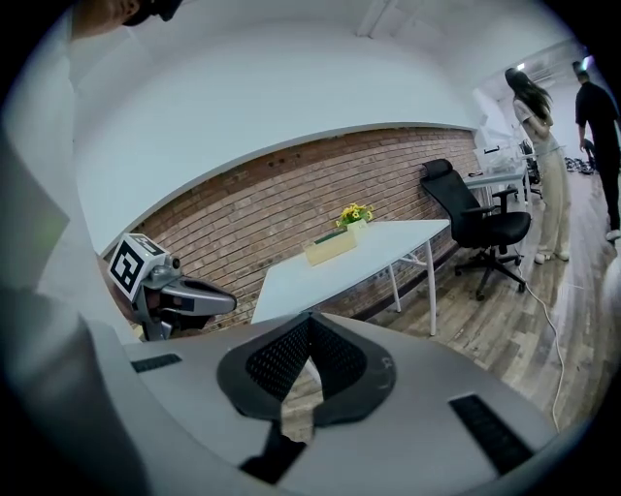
Estimate the camera's range to the spot at pixel (426, 277). Round it.
Answer: 121cm.
How much distance separates the camera from the spot at pixel (362, 276)? Round it.
Answer: 40cm.
So which is further, the spot at pixel (225, 124) or the spot at pixel (375, 297)?
Answer: The spot at pixel (375, 297).
How far does the camera sit from the spot at pixel (266, 270)? Round it.
Answer: 94cm.
Tell me how far into the scene the spot at pixel (212, 165) sits, measured from the camera. Round it.
Answer: 69cm.
What distance separates the spot at pixel (426, 277) from the spot at pixel (266, 270)? Round it.
Answer: 146cm.
At what distance from the camera does the spot at pixel (198, 296) appear? Round it.
Answer: 16cm.
